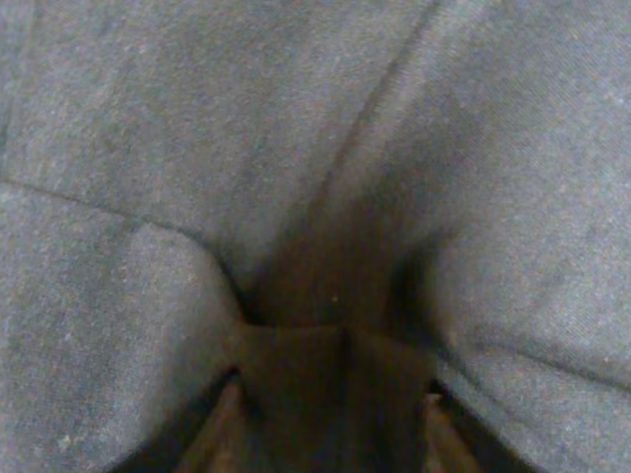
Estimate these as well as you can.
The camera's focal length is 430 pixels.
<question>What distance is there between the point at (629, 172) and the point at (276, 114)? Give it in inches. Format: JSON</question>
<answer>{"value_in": 3.5}</answer>
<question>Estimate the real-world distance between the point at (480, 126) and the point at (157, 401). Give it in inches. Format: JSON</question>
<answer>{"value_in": 4.5}</answer>
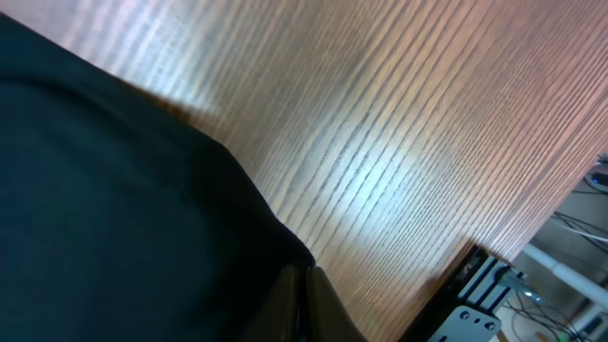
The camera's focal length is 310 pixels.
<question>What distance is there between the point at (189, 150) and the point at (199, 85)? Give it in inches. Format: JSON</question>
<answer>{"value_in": 1.7}</answer>
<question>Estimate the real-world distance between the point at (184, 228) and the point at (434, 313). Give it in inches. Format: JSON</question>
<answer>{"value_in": 10.2}</answer>
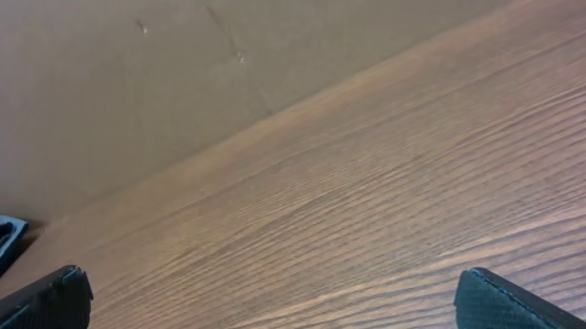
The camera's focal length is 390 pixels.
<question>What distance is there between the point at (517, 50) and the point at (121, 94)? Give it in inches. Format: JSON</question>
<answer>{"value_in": 21.7}</answer>
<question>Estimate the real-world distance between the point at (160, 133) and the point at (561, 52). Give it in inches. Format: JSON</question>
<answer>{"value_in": 21.9}</answer>
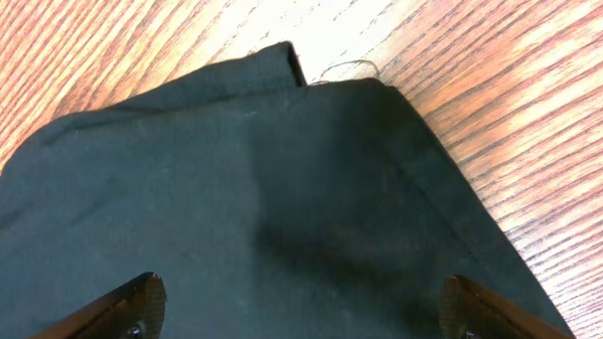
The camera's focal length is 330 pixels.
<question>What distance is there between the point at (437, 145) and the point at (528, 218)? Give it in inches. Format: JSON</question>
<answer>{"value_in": 2.1}</answer>
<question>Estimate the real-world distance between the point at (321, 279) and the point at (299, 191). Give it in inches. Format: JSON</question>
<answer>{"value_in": 1.9}</answer>
